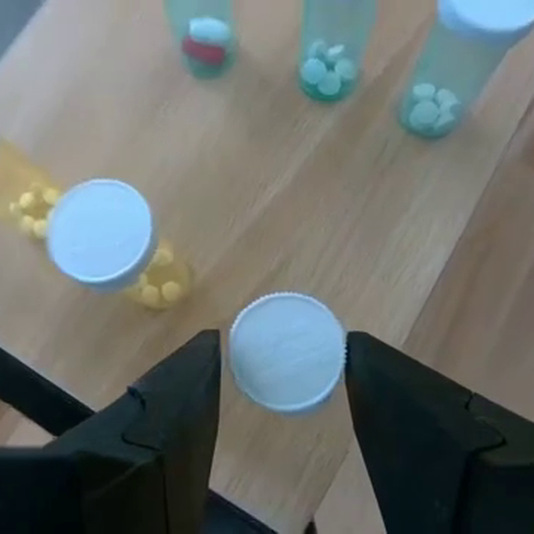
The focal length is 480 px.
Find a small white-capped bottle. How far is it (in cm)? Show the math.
Location: (107, 249)
Opposite edges: (73, 278), (155, 225)
Size in pixels = √((155 − 73)² + (278 − 225)²) = 98 px
True size ≈ 2.3 cm
Distance = focal length × true size / size in pixels = 480 × 2.3 / 98 = 11.3 cm
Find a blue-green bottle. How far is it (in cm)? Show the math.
Location: (349, 37)
Opposite edges: (301, 45), (363, 52)
Size in pixels = √((363 − 301)² + (52 − 45)²) = 62 px
True size ≈ 2.2 cm
Distance = focal length × true size / size in pixels = 480 × 2.2 / 62 = 17.0 cm
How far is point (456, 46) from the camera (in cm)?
13.4
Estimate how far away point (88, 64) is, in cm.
19.6
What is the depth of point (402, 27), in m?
0.188
